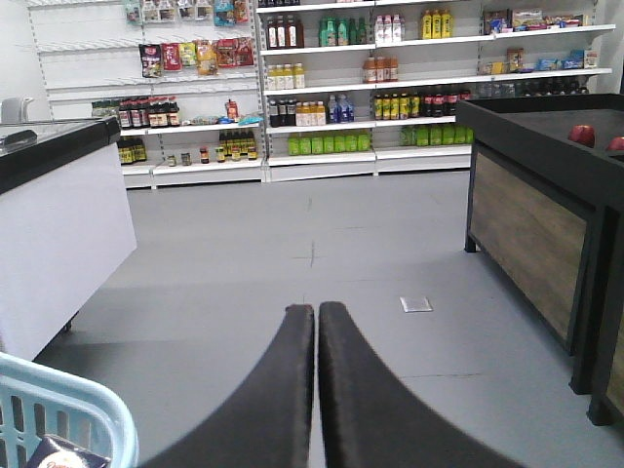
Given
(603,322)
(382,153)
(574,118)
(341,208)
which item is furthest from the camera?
(382,153)

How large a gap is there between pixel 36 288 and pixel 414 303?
1.387m

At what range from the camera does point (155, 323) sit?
2.015m

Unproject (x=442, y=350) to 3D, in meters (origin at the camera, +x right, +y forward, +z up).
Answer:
(0.467, 1.711, -0.464)

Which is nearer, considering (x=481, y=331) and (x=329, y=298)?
(x=481, y=331)

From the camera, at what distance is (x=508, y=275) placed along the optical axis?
6.378 ft

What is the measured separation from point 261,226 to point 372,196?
892 mm

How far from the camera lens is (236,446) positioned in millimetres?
62

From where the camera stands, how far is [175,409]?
1521 mm

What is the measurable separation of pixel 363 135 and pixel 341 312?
13.298 feet

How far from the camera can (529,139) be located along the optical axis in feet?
4.916

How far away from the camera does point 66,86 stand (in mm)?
4131

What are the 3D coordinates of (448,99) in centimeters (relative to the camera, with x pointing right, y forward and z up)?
(113.2, 394.0, 97.4)

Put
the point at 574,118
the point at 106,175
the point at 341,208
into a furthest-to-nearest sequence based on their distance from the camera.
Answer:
the point at 341,208 → the point at 574,118 → the point at 106,175

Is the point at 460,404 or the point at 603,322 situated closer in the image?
the point at 603,322

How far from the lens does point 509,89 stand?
3921 millimetres

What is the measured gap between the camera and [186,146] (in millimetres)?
4259

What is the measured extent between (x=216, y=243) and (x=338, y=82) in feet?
6.612

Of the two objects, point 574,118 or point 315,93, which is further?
point 315,93

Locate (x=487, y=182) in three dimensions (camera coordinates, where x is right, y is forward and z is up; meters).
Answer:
(0.775, 2.119, 0.160)

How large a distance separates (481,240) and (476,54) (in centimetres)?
237.6

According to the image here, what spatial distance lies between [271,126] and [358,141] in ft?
2.441

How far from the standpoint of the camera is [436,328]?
6.050 feet
